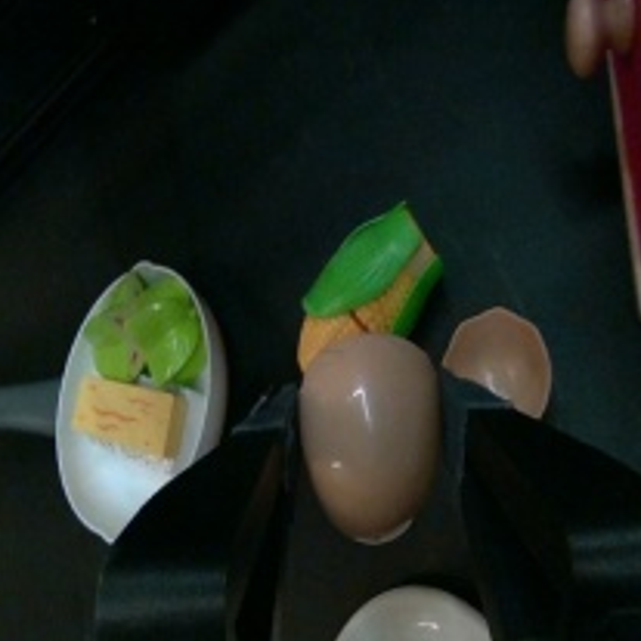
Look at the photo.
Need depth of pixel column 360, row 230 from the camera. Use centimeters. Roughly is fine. It's roughly 23 centimetres from the lens.
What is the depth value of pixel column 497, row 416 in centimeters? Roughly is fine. Roughly 11 centimetres.
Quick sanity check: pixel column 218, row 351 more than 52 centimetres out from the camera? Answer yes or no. no
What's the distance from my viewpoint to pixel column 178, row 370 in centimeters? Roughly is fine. That's 26 centimetres.
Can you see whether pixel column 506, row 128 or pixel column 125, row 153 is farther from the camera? The more distant is pixel column 125, row 153.
